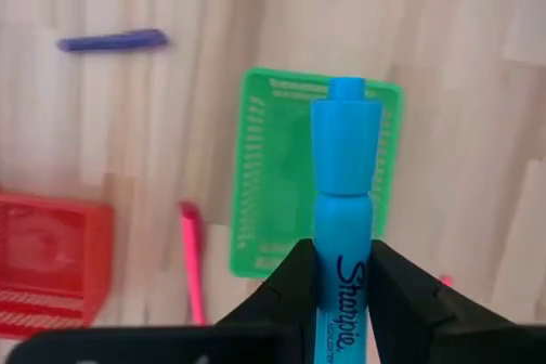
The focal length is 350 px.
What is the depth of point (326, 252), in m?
0.091
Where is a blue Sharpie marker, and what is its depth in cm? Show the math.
Location: (340, 206)
Opposite edges: (314, 234), (371, 234)
Span in the image = 371 - 314 = 57 px
True span ≈ 1.5 cm
Distance = focal length × true span / span in the image = 350 × 1.5 / 57 = 9.2 cm
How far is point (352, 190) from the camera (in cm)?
8.8
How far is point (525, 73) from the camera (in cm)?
29.9
